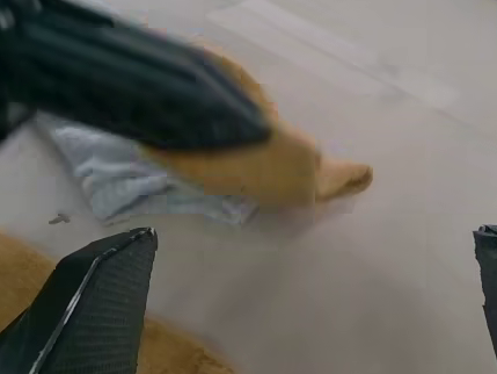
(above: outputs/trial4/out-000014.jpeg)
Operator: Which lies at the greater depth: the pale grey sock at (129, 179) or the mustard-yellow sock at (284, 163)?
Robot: The pale grey sock.
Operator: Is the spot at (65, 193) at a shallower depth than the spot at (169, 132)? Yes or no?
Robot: No.
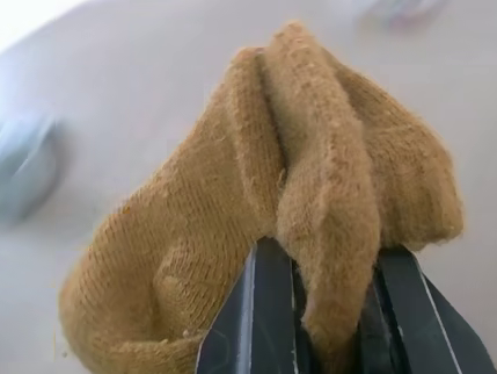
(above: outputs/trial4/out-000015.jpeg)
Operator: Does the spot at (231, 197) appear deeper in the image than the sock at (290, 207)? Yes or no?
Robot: Yes.
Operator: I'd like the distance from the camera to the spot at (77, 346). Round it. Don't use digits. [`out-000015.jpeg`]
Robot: Ten centimetres.
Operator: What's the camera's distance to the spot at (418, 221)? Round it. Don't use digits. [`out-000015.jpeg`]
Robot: Eight centimetres.
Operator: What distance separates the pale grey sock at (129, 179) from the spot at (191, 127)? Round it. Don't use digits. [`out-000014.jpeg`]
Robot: Ten centimetres.
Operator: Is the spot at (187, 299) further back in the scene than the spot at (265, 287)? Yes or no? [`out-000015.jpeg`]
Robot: Yes.
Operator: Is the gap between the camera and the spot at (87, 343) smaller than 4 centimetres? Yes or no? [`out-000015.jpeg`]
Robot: No.
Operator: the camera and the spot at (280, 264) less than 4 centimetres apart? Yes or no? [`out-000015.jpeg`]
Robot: No.
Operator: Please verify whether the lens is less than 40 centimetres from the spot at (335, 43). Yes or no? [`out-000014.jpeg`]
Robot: Yes.
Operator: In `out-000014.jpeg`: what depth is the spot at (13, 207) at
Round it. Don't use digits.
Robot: Twenty centimetres.
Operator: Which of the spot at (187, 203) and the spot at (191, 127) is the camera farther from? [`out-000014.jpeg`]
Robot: The spot at (187, 203).
